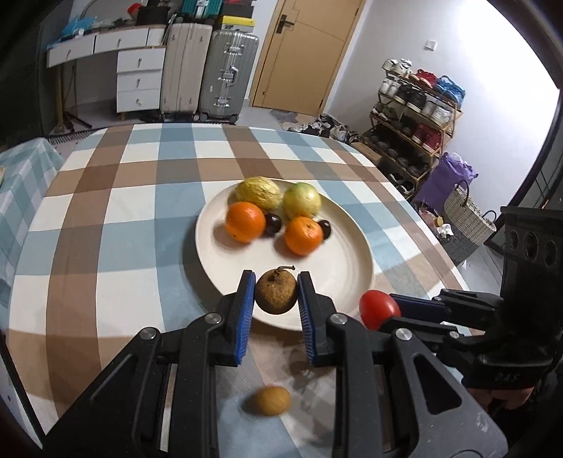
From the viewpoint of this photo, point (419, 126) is 119 cm away.
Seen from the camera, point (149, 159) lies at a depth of 29 cm.
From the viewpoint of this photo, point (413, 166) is 135 cm away.
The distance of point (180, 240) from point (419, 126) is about 165 cm.
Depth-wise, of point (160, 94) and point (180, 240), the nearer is point (180, 240).
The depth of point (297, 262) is 23 cm.
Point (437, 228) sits 72 cm from the camera.
